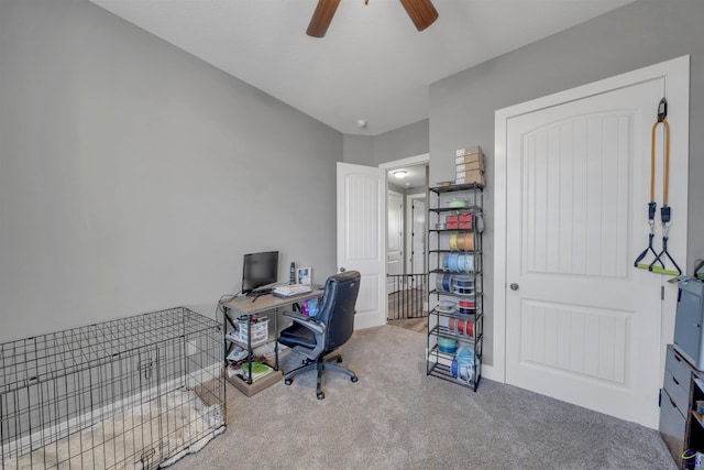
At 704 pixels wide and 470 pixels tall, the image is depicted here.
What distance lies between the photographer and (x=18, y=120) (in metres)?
1.47

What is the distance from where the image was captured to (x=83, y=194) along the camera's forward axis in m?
1.69

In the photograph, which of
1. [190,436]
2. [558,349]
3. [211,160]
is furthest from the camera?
[211,160]

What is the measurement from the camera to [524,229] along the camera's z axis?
209 cm

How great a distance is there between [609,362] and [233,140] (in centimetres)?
357

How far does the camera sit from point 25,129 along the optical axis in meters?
1.50

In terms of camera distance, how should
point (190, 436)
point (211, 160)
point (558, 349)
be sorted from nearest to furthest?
point (190, 436) < point (558, 349) < point (211, 160)

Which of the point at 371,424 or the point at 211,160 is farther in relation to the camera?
the point at 211,160

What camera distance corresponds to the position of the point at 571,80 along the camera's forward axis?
1.90 m

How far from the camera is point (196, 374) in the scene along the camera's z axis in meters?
2.20

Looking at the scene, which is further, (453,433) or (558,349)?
(558,349)

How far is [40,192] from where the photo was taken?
154 cm

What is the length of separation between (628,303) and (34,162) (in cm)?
389

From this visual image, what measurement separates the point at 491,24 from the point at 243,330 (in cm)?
310

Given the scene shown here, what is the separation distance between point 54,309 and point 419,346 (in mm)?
3074

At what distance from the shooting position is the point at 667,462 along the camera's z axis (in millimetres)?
1407

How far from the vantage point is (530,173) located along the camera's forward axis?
206 centimetres

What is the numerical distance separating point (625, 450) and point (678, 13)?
105 inches

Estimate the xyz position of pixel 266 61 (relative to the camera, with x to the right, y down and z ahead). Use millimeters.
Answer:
(-765, -1560, 2273)

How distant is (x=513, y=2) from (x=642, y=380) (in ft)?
8.73

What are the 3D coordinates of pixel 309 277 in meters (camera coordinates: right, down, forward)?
(-0.54, 0.55, 3.25)

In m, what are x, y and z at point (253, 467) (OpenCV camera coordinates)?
(-0.55, 1.30, 1.42)

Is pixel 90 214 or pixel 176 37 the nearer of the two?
pixel 90 214
